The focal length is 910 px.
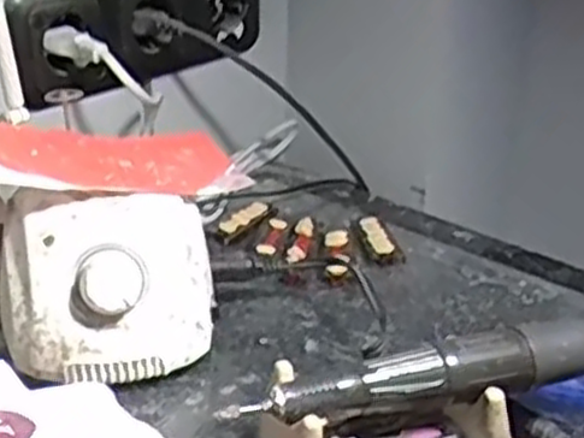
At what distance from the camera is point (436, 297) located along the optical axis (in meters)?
0.552

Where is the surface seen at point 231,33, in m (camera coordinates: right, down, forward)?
(-0.046, -0.142, 0.694)

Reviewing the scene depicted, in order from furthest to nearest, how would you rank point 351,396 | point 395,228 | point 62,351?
point 395,228
point 62,351
point 351,396

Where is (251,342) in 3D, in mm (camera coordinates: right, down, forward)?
(-22, 67, 495)

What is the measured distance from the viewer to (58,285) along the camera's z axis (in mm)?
435

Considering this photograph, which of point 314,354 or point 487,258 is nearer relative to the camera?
point 314,354

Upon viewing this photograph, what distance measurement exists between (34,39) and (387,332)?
28.1cm

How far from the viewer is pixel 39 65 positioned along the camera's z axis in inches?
22.29

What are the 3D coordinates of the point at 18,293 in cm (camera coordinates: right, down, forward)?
(-13.4, 3.6, 44.1)

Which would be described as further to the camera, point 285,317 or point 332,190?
point 332,190

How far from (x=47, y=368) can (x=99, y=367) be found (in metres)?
0.025

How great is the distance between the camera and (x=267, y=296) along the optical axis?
54.2 cm

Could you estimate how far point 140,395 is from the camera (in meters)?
0.451

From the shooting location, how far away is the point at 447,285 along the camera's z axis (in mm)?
566

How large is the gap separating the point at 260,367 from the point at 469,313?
0.135m

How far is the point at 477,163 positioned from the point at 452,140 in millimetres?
97

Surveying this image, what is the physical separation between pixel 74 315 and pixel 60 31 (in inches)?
9.32

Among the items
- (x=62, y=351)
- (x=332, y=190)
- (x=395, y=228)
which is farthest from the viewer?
(x=332, y=190)

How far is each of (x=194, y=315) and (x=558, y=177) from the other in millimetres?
806

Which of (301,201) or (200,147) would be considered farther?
(301,201)

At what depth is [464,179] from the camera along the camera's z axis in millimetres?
1249

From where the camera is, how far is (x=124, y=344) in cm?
44.1

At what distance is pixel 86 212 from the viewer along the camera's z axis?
1.494 feet
